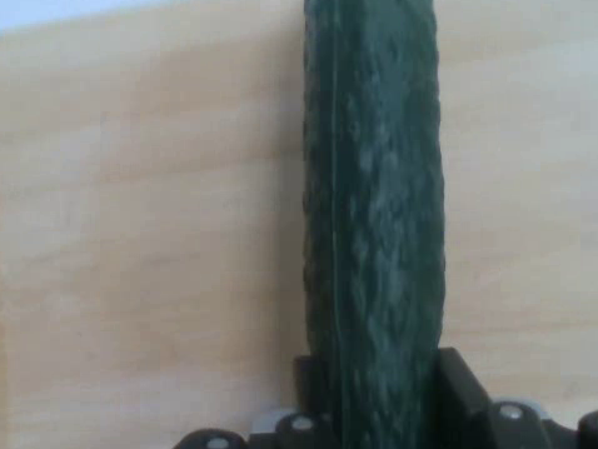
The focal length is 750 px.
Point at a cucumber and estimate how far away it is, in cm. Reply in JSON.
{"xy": [374, 264], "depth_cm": 16.9}
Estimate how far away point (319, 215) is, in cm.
17.8
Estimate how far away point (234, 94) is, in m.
0.276
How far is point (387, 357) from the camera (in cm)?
16.4
